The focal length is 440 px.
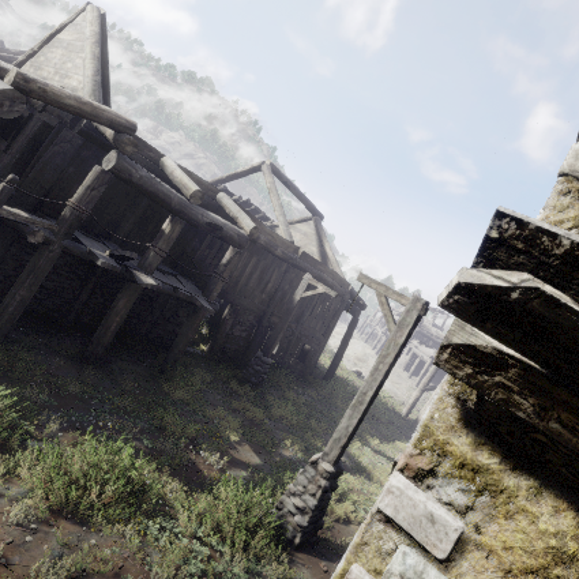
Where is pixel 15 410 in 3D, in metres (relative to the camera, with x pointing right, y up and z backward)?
(-4.88, -2.18, -8.29)

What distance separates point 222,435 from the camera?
454 inches

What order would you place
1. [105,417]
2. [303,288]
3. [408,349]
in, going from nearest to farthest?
[105,417]
[303,288]
[408,349]

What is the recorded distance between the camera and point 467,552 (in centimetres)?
352

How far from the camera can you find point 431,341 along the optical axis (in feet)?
157

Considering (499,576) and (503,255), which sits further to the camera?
(499,576)

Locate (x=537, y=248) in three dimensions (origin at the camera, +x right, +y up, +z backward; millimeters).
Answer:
(1612, 265, -2702)

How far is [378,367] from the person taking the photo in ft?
26.6

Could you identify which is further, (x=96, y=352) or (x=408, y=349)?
(x=408, y=349)

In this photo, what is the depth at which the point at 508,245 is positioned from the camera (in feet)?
9.25

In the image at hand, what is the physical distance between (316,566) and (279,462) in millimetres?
4279

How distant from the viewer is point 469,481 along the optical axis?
3.60 meters

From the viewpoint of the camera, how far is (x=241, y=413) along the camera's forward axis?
13.8 meters

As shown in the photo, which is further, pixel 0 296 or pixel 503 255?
pixel 0 296

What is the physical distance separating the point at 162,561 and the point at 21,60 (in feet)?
60.2

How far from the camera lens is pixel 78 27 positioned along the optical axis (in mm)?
14546

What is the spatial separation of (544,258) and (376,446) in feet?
54.1

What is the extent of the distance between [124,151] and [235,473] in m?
7.82

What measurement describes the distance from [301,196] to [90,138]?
1335cm

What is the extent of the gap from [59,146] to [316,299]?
40.1ft

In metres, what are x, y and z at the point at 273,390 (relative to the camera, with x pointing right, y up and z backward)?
(-0.59, -4.07, -17.78)

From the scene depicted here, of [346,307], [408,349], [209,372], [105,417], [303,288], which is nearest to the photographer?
[105,417]

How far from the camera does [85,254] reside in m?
10.5
